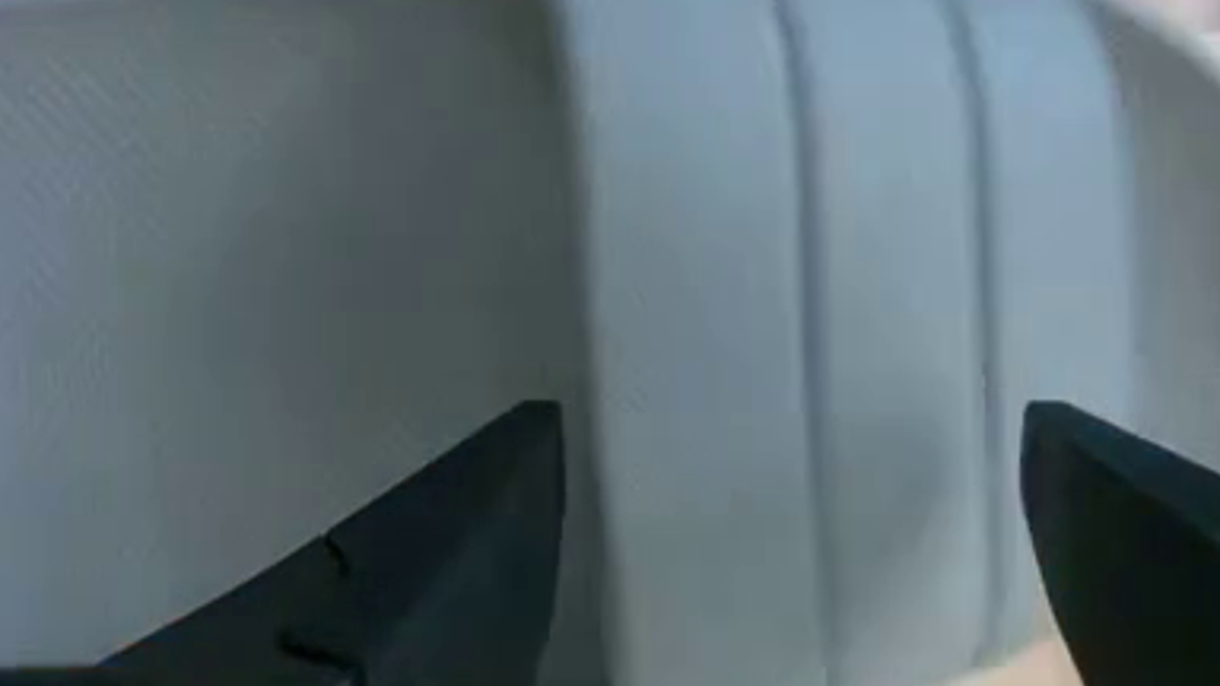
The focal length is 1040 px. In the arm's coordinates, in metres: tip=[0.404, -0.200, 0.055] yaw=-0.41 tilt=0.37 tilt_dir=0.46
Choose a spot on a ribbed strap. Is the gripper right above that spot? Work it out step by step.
Ribbed strap: pixel (792, 338)
Where the gripper would land: (818, 441)
Gap right in the image ~ -0.003 m
Gap up in the image ~ 0.010 m
Image right, in the arm's axes = (cos(yaw), sin(yaw)) = (cos(-0.41), sin(-0.41)) = (0.917, -0.399)
Image up, in the arm's axes = (-sin(yaw), cos(yaw)) = (0.399, 0.917)
Move = gap right * image right + gap up * image up = -0.003 * (0.917, -0.399) + 0.010 * (0.399, 0.917) = (0.001, 0.010) m
Target = tip + move = (0.404, -0.200) + (0.001, 0.010) = (0.405, -0.190) m
Length of the move = sqrt(0.001**2 + 0.010**2) = 0.010 m
Lined up (within 0.02 m)? 0.010 < 0.02, so yes
